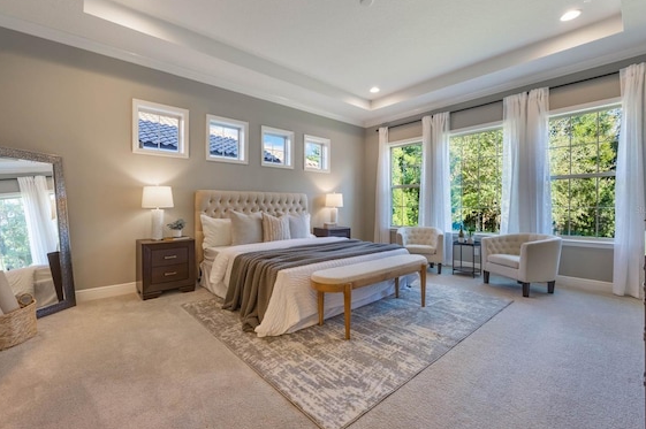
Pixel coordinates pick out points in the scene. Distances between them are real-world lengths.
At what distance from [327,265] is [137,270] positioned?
2.52m

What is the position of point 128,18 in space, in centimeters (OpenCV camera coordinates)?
(-211, -211, 291)

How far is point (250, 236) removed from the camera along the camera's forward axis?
410cm

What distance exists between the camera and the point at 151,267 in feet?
10.9

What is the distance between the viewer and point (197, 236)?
4.03 metres

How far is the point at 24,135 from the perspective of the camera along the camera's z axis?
2.84 m

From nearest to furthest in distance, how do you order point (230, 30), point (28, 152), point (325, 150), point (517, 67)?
point (28, 152) < point (230, 30) < point (517, 67) < point (325, 150)

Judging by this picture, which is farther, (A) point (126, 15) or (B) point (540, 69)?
(B) point (540, 69)

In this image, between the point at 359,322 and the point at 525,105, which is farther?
the point at 525,105

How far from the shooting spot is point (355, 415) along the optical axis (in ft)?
5.24

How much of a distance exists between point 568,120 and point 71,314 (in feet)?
22.3

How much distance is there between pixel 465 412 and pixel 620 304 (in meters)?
3.16

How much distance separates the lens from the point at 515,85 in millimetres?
4593

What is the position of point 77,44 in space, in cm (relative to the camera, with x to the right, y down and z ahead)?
(-284, -197, 308)

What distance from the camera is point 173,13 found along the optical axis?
3.01m

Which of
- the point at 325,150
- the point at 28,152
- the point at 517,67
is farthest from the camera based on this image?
the point at 325,150

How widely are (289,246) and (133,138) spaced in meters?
2.46

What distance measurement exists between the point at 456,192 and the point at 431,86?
1.92 meters

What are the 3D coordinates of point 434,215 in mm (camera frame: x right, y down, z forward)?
(2032, 14, 5394)

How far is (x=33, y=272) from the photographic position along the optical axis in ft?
8.76

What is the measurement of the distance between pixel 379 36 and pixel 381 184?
321cm

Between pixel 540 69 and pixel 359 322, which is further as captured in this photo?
pixel 540 69

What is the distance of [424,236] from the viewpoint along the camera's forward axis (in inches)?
206
